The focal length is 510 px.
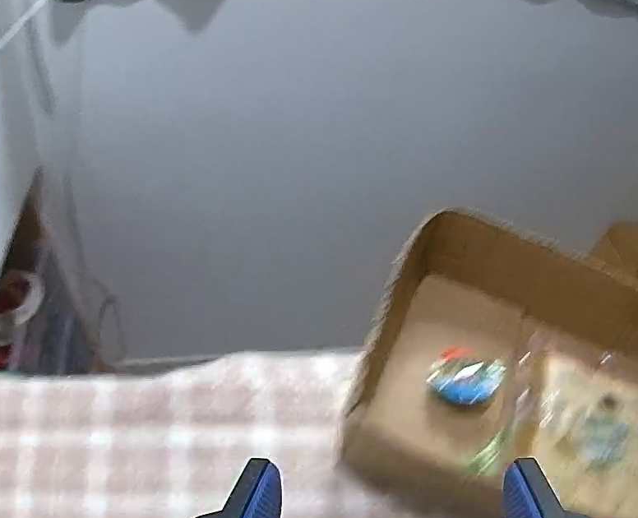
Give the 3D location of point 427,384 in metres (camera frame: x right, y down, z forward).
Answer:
(0.066, 0.076, 0.296)

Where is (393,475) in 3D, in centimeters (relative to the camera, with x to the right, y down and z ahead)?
(3.7, 11.2, 24.5)

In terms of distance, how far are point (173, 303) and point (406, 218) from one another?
0.43 m

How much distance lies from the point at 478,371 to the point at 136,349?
2.764 ft

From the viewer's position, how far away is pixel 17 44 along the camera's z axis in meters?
0.48

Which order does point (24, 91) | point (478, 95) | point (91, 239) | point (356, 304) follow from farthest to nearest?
point (356, 304) → point (91, 239) → point (478, 95) → point (24, 91)

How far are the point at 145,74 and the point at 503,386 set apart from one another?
522 millimetres

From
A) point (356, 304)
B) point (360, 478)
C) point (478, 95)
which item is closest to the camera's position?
point (360, 478)

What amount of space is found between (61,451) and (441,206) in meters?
0.67

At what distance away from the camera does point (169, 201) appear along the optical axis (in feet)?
2.35

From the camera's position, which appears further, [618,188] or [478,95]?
[618,188]

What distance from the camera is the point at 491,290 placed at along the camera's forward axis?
0.34m

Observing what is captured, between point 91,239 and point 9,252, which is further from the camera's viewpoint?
point 91,239

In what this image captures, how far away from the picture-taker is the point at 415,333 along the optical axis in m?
0.32

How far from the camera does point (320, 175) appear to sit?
28.27 inches

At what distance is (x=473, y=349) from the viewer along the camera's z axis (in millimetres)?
317

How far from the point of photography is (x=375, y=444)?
0.22 m

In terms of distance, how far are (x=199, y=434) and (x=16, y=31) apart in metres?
0.50

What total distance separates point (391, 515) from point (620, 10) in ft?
2.17

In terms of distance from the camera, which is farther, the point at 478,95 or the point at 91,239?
the point at 91,239

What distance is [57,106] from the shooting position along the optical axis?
56.7 cm

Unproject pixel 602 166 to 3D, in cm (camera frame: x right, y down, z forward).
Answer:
(46.2, -17.1, 74.2)

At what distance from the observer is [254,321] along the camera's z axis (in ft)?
3.13
